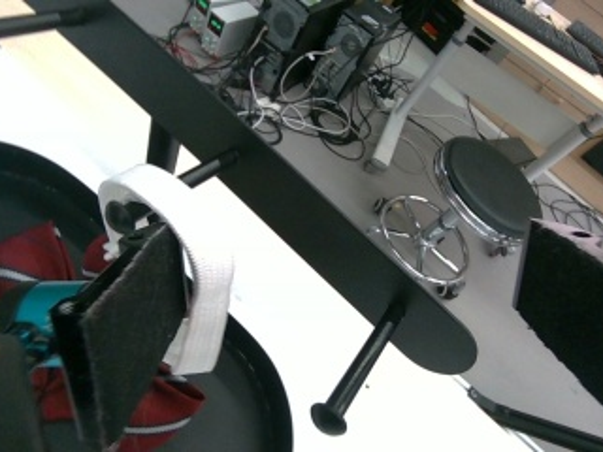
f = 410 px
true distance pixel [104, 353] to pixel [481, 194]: 99 centimeters.
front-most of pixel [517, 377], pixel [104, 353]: Pixel [104, 353].
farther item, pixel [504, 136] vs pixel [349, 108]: Pixel [504, 136].
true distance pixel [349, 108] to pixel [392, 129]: 21 centimeters.
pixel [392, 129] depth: 158 centimeters.
